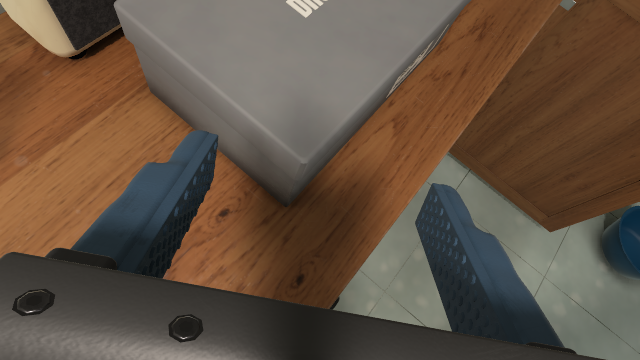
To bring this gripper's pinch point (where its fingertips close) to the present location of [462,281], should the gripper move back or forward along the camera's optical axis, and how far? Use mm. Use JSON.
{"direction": "back", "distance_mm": 39}

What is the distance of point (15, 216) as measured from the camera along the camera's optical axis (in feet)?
1.138

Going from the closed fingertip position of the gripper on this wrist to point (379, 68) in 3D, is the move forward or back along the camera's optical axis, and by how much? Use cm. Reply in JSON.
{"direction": "forward", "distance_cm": 18.0}

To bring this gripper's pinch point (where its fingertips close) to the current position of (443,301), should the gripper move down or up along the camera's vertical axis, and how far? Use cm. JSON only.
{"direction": "down", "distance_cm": 3.7}

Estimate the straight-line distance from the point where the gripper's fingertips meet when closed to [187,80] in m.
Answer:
0.210

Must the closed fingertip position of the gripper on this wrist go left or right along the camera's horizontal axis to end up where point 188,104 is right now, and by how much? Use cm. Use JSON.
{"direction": "left", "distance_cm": 12.3}

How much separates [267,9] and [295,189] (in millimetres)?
156

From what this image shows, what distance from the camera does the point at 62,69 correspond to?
16.00 inches

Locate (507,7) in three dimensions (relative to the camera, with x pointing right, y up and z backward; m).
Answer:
(0.272, 0.251, -0.573)

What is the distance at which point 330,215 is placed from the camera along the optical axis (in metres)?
0.402

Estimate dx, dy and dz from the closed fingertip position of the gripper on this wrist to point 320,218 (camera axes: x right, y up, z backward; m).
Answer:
(0.000, -0.039, -0.247)

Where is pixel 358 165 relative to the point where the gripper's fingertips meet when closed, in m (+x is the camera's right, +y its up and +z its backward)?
(0.041, 0.016, -0.277)

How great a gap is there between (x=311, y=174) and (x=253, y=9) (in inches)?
6.03

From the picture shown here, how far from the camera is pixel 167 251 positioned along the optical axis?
0.104 metres

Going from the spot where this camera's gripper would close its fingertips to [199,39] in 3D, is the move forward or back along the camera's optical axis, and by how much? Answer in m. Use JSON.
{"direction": "forward", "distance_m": 0.156}

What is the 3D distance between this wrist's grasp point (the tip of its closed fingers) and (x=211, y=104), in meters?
0.197

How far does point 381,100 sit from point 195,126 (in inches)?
7.81

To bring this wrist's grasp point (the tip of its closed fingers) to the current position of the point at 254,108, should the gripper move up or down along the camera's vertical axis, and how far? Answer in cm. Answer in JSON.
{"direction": "up", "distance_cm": 5.4}

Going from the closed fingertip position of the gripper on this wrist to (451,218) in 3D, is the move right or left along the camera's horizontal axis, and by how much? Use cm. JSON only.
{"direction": "right", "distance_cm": 4.3}

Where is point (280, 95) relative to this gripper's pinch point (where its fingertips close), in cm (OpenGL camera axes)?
(-3.1, 6.6, -15.1)
